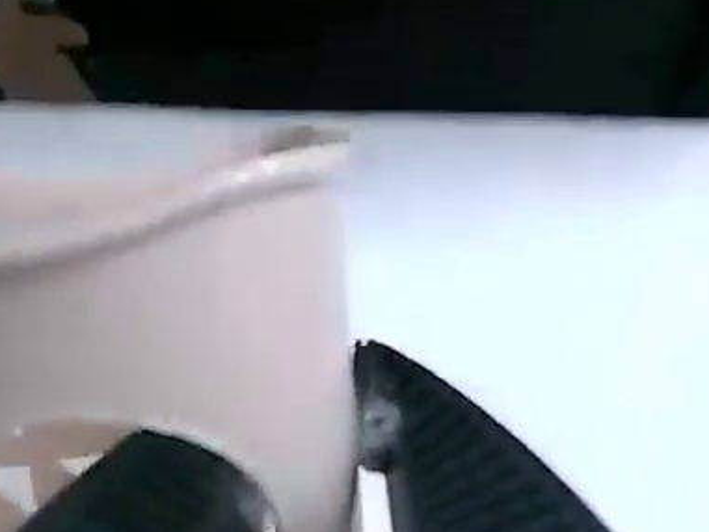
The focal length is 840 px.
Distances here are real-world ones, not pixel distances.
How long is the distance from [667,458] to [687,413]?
0.016m

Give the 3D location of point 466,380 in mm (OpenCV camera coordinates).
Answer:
(35, 36, 262)

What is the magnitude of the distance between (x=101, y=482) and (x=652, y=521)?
18.1cm

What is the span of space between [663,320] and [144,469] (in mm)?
208

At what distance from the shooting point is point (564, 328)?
0.269 m

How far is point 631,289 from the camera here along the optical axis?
0.275 metres

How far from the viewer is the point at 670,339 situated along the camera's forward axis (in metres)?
0.264

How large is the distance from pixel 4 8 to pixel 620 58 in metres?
0.887

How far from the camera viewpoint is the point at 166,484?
99 mm

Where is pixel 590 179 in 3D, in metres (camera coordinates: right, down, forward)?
(0.086, -0.031, 0.302)

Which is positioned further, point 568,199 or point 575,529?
point 568,199

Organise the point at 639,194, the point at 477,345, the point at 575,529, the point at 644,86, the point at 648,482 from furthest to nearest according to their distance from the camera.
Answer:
the point at 644,86 > the point at 639,194 > the point at 477,345 > the point at 648,482 > the point at 575,529

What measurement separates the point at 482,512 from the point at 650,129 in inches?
9.99

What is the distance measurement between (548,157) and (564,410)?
0.101 m

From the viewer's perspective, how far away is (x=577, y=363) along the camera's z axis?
262mm

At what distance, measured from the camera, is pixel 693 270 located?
278mm

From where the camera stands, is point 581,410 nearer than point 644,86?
Yes

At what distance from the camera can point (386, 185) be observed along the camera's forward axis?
0.308m

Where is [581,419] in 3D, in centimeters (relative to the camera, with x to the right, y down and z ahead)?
(6.8, 4.6, 25.2)

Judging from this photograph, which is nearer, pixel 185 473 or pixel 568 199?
pixel 185 473

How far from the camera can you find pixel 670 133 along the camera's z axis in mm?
312

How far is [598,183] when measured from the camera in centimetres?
30.1

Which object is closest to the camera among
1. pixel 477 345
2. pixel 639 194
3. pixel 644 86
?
pixel 477 345
